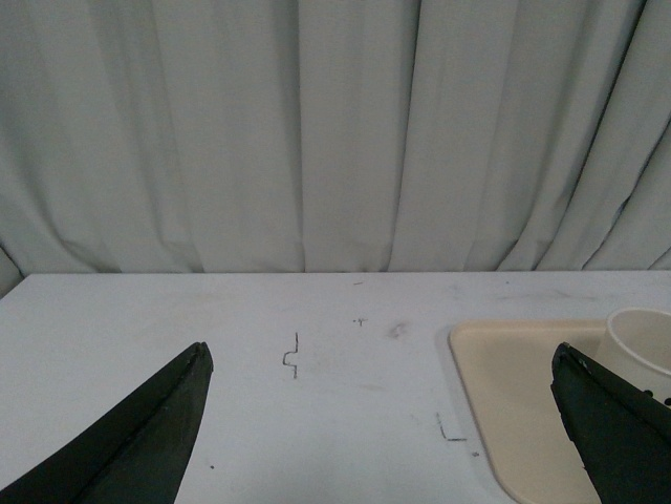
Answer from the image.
In this image, the depth of the mug located at [640, 336] is roughly 395mm.
With respect to the fingers, the mug located at [640, 336] is located on the right.
